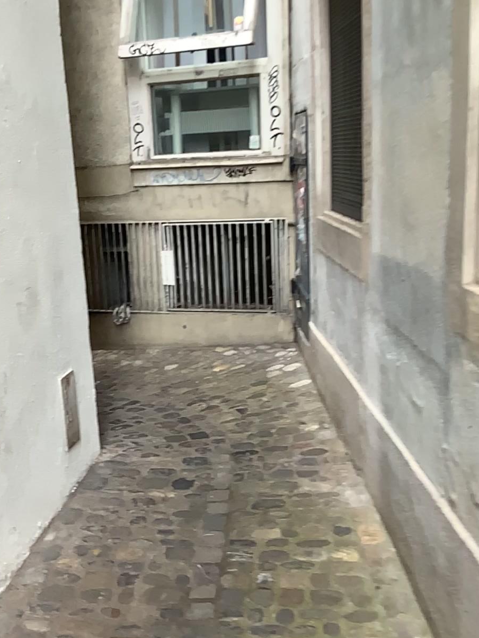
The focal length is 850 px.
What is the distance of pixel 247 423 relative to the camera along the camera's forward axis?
4064mm

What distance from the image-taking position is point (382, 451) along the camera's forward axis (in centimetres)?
294

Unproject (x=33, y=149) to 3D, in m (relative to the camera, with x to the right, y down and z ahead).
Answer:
(-0.75, -0.61, 3.05)

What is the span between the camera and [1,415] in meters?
2.71

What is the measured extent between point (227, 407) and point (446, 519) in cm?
217

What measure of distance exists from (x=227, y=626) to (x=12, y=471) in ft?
2.91

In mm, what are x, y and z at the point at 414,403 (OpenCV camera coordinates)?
(514, 251, 2518)

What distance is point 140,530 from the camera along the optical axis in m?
3.04

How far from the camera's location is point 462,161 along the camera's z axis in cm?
202

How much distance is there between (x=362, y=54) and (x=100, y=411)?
2.25 metres

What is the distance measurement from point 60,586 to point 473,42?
1.99m

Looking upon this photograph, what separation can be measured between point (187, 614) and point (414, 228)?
1.33 metres

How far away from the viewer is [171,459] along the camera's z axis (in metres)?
3.67

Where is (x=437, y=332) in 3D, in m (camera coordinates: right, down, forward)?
(0.52, 0.04, 2.24)

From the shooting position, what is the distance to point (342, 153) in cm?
387

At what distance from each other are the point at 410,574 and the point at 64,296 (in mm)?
1675

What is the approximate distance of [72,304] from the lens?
3.45 meters

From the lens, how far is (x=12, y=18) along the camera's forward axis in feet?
9.57
